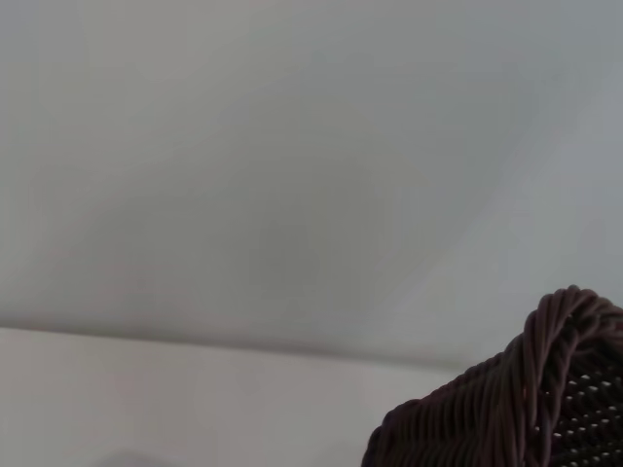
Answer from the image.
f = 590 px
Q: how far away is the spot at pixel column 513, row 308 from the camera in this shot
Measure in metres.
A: ~0.545 metres
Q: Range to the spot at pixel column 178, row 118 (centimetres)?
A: ~31.9 centimetres
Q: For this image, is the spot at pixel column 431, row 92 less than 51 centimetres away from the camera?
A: yep
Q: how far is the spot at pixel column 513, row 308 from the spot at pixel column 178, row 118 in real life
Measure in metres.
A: ~0.367 metres
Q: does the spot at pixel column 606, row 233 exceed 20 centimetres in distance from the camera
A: yep
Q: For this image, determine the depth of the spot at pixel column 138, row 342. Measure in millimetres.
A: ~433 millimetres
